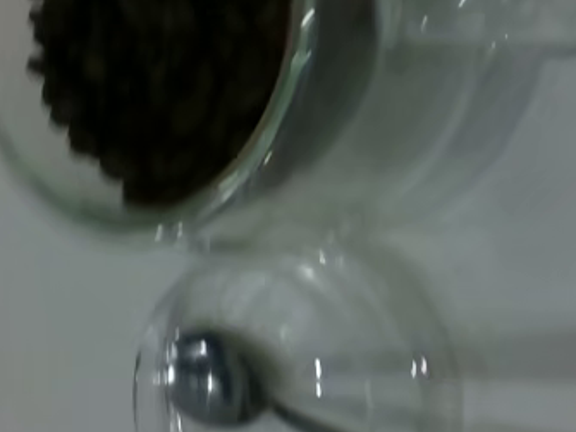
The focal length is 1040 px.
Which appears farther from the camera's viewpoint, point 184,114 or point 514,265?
point 514,265

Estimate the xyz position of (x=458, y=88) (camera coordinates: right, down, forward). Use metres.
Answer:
(0.039, -0.029, 0.240)

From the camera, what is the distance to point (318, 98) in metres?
0.199

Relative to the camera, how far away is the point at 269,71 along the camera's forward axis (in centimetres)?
19.9

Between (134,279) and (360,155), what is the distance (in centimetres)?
8.6

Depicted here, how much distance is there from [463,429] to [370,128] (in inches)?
2.93

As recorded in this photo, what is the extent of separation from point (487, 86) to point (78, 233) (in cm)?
13.6

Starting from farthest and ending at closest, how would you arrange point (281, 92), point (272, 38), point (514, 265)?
point (514, 265) > point (272, 38) > point (281, 92)

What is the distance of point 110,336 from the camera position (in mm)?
309

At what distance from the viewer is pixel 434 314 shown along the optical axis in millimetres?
247

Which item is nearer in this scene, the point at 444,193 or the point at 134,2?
the point at 134,2

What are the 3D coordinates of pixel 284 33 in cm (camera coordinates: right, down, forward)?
(-0.1, -3.4, 19.4)

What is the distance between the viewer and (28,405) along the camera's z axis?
0.332m

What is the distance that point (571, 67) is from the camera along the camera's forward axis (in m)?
0.227

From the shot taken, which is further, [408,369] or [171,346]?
[171,346]

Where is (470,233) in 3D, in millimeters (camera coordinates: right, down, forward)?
(42, 4, 241)

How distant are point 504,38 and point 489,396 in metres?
0.081

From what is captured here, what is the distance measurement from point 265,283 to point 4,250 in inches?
4.04

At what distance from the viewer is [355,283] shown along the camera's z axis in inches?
10.19

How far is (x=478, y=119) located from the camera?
0.239m

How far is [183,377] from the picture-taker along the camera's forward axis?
11.39 inches

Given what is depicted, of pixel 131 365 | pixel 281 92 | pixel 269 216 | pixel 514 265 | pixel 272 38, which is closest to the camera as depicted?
pixel 281 92

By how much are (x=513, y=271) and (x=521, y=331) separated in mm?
14
